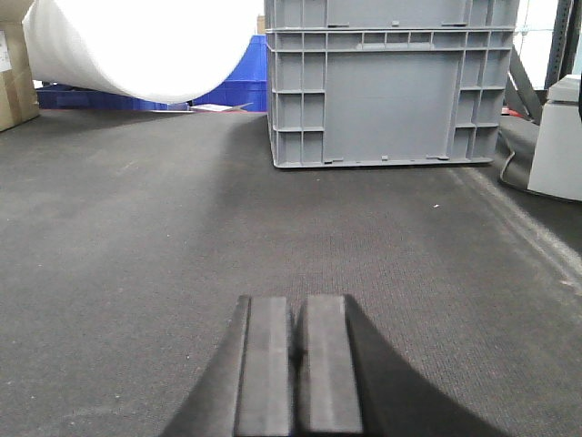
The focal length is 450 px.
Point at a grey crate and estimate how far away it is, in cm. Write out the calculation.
Location: (373, 97)
Edges: (390, 31), (392, 164)
Apparent size = sqrt((392 - 390)^2 + (164 - 31)^2) = 133 px
True size ≈ 21.7 cm
Distance = focal length * true size / apparent size = 450 * 21.7 / 133 = 73.4 cm
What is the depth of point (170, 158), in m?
0.870
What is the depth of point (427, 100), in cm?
76.1
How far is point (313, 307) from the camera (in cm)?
10.0
